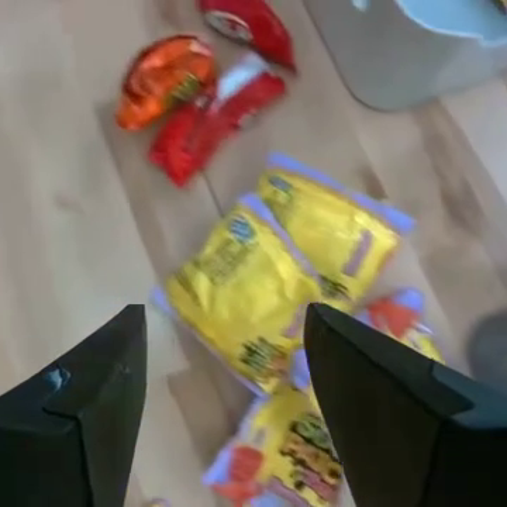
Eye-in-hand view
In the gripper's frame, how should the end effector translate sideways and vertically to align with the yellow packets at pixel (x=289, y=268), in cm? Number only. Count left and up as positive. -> [-3.4, -2.9]
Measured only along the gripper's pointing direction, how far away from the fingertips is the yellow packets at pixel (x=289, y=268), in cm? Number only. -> 10.7
